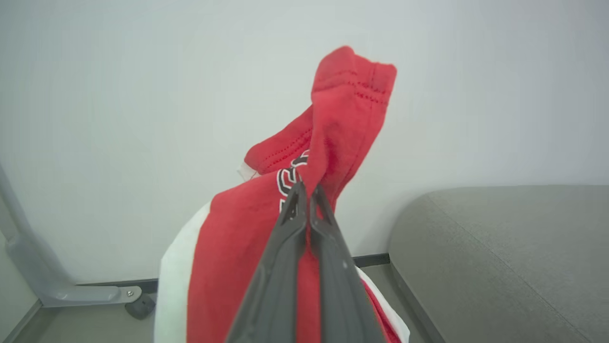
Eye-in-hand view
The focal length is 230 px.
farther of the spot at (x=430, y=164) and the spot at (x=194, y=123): the spot at (x=430, y=164)
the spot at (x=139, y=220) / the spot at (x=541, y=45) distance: 107.5 centimeters
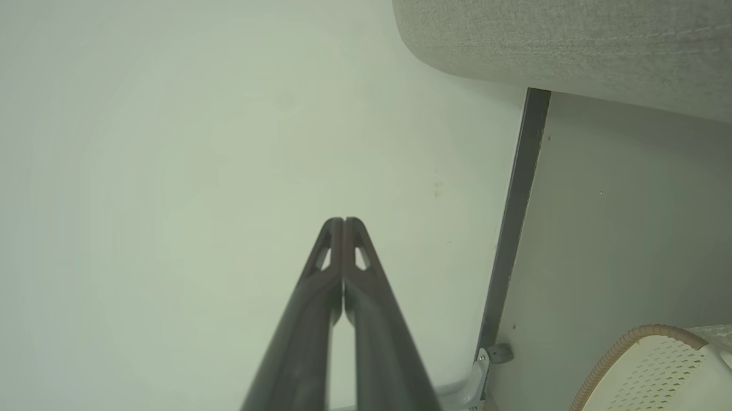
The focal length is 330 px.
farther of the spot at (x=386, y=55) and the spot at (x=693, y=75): the spot at (x=386, y=55)
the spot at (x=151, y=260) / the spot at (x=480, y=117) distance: 69.8 centimeters
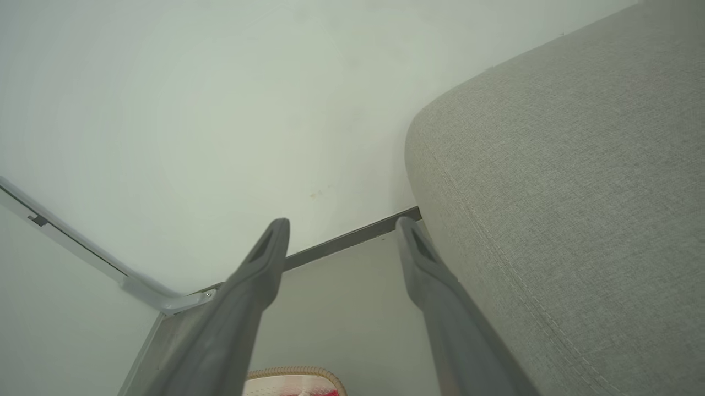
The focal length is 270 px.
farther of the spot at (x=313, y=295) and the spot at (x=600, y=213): the spot at (x=313, y=295)
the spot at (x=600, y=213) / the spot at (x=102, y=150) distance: 85.2 centimeters
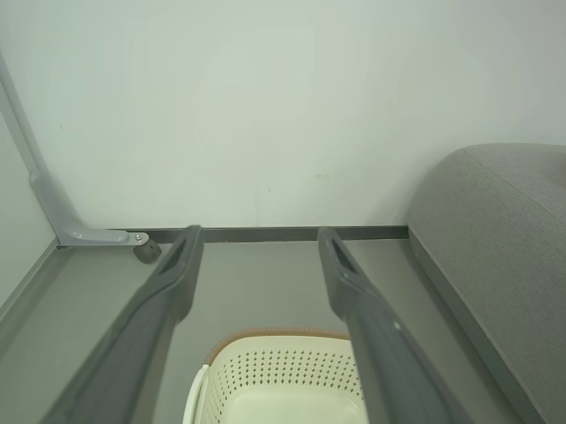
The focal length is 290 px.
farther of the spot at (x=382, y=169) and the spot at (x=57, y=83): the spot at (x=382, y=169)
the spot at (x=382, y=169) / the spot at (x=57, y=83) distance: 73.9 centimeters
